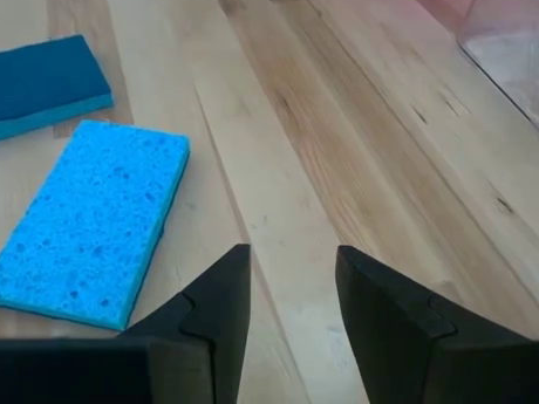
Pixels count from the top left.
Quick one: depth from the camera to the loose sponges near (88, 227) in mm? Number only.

181

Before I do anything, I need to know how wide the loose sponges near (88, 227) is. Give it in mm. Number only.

67

